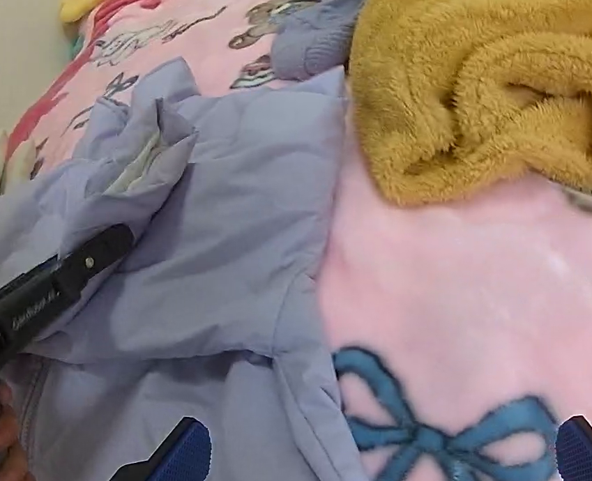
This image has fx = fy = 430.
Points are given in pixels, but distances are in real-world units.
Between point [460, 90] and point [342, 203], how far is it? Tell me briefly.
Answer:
Just about 11.2 cm.
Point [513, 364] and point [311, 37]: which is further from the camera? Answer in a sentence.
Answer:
My answer is point [311, 37].
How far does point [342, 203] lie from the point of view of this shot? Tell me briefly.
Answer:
Maybe 30.1 cm.
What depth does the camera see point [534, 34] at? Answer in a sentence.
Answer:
That's 21.3 cm.
